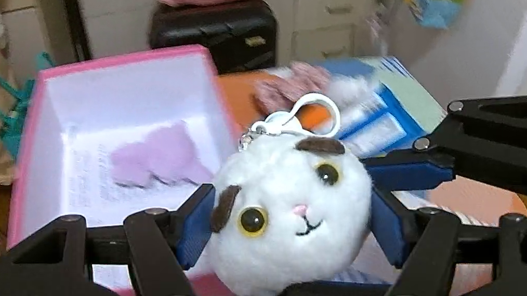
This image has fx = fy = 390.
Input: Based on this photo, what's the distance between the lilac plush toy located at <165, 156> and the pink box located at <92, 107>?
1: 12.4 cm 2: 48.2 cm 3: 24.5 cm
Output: 1
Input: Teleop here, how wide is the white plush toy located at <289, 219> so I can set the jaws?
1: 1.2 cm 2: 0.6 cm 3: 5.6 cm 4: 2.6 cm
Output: 3
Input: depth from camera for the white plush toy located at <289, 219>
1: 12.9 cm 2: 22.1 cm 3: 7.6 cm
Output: 1
